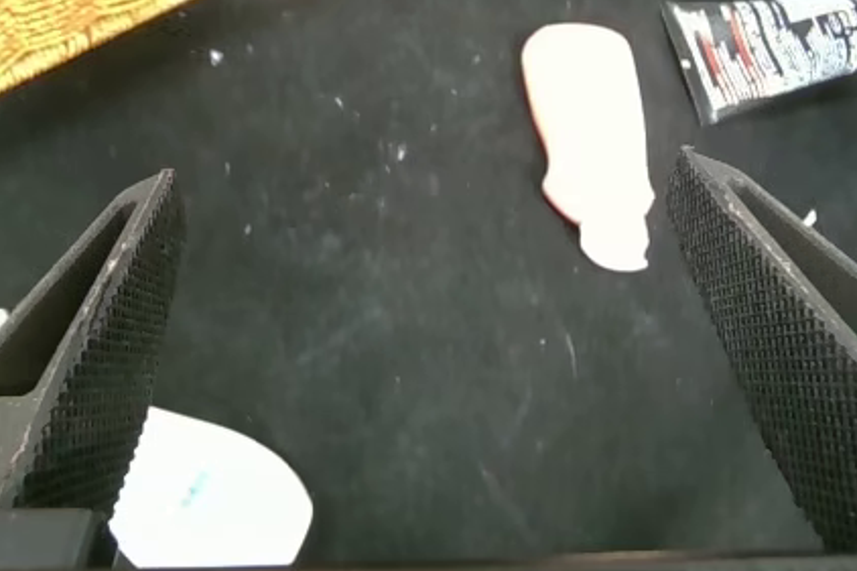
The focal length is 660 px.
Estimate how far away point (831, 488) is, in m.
0.082
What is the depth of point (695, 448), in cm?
28.1
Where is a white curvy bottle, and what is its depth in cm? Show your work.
Position in the image: (577, 57)
Opposite edges: (572, 23), (613, 268)
Apparent size = sqrt((613 - 572)^2 + (268 - 23)^2) = 248 px
Real size: about 11.6 cm
Depth = focal length * real size / apparent size = 660 * 11.6 / 248 = 30.9 cm
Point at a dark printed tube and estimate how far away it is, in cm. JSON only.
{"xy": [762, 47], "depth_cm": 35.3}
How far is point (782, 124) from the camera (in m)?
0.366
